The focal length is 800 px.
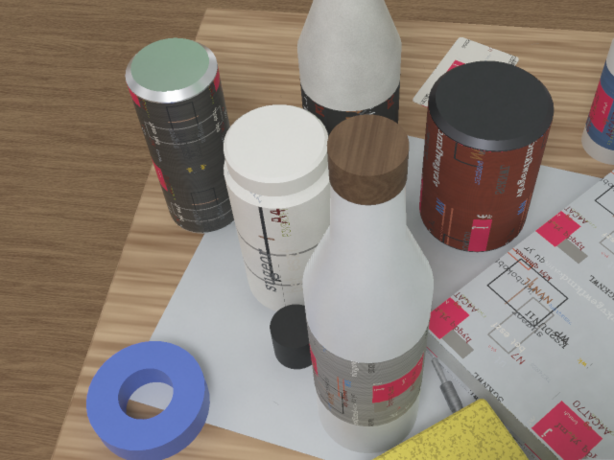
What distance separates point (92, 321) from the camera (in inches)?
57.57

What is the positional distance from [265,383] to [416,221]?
156 millimetres

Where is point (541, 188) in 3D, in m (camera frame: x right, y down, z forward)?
(0.167, -0.030, 0.565)

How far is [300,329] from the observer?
479 mm

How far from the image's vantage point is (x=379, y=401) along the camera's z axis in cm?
40.2

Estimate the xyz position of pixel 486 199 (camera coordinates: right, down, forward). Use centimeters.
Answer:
(11.0, -1.8, 48.6)

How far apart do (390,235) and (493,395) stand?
17.8cm

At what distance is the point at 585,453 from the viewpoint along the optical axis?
42.7cm

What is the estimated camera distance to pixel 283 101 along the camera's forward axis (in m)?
0.632

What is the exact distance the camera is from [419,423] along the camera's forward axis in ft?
1.539

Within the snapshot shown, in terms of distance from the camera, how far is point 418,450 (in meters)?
0.429

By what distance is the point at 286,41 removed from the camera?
67.2 cm

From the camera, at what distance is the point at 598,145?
567 mm

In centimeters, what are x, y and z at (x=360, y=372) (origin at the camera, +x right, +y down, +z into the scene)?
(2.5, 6.7, 37.6)

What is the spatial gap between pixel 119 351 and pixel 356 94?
0.208 m

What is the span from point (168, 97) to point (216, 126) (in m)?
0.042
